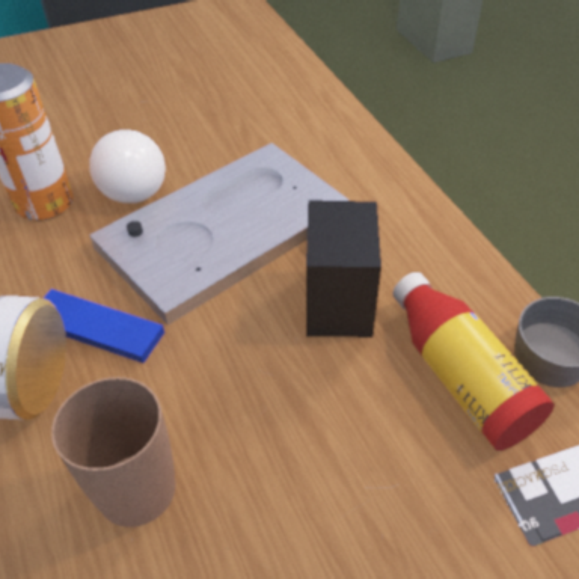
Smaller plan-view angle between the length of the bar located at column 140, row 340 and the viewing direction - 66°
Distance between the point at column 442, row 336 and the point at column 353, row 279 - 0.079 m
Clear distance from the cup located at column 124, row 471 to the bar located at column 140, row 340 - 0.078 m
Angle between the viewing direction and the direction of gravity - 41°
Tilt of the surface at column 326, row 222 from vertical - 90°
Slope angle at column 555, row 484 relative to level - 0°
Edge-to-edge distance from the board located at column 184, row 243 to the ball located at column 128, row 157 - 0.009 m
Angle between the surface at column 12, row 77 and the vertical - 90°
